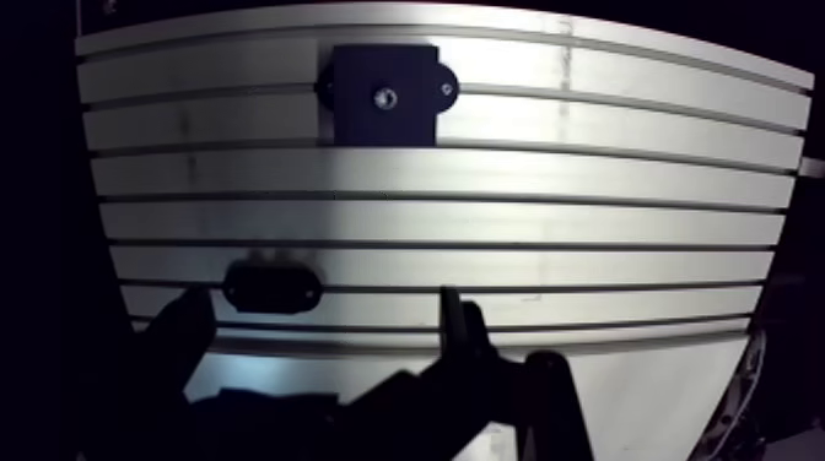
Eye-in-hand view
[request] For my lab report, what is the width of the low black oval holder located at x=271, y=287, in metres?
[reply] 0.052 metres
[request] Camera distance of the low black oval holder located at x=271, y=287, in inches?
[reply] 17.9 inches
